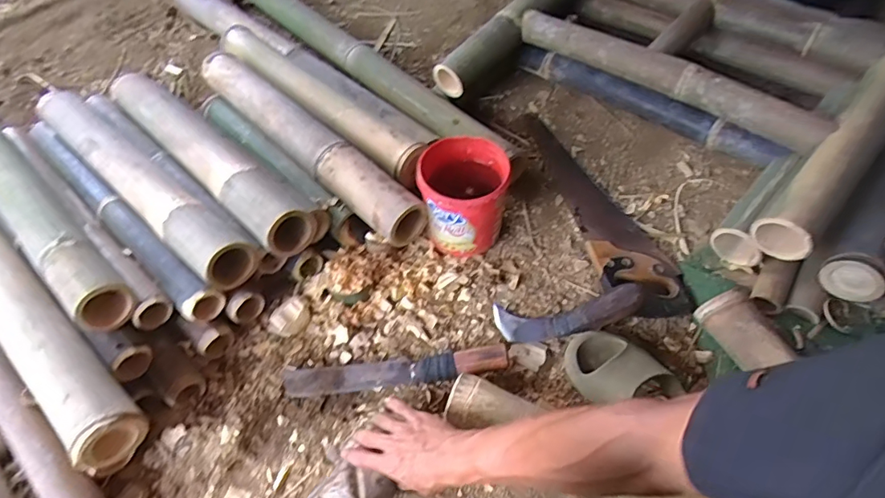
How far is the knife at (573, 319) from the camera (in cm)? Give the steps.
Edge pixels: (495, 324), (643, 302)
Actual size across the line of sight ≈ 22.5 cm
Size in pixels = √((643 − 495)² + (324 − 302)²) = 150 px
Focal length ≈ 500 px
Depth = focal length × actual size / size in pixels = 500 × 22.5 / 150 = 75.0 cm
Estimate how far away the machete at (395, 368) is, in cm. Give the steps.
Edge pixels: (283, 386), (509, 358)
Actual size across the line of sight ≈ 33.3 cm
Size in pixels = √((509 − 283)² + (386 − 358)²) = 228 px
Depth = focal length × actual size / size in pixels = 500 × 33.3 / 228 = 73.0 cm
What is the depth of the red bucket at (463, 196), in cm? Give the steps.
Edge pixels: (463, 136), (463, 257)
Actual size across the line of sight ≈ 20.4 cm
Size in pixels = 257 − 136 = 121 px
Depth = focal length × actual size / size in pixels = 500 × 20.4 / 121 = 84.3 cm
